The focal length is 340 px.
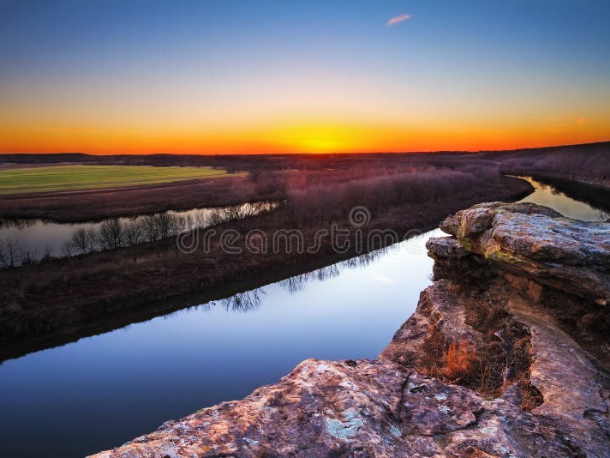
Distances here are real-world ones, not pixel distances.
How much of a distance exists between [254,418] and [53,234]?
30.0 meters

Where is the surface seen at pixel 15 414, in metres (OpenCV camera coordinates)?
(-8.46, 5.42, 9.93)

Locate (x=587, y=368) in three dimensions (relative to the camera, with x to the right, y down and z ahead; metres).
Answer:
(4.93, 2.43, 5.91)

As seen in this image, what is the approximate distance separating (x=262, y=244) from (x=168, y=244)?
652 centimetres

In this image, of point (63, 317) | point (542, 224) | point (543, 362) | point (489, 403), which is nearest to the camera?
point (489, 403)

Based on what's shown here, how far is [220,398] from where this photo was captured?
1029 centimetres

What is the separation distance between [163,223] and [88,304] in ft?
40.1

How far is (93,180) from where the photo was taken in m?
54.6

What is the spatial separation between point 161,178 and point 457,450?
2494 inches

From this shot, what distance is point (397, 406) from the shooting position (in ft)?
13.7

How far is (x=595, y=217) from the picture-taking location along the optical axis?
30500mm

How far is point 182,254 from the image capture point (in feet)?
69.4

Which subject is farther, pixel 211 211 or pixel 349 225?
pixel 211 211

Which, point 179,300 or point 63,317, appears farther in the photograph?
point 179,300

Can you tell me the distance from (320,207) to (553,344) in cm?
2815

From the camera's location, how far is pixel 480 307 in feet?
31.4

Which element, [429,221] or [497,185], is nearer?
[429,221]

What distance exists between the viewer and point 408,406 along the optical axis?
167 inches

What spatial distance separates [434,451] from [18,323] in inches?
637

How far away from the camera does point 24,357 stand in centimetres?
1239

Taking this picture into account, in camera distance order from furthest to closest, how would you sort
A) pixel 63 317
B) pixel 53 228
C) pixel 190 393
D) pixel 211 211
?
pixel 211 211 → pixel 53 228 → pixel 63 317 → pixel 190 393

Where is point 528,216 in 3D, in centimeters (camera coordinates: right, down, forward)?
(627, -35, 951)

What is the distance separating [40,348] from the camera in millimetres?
12860
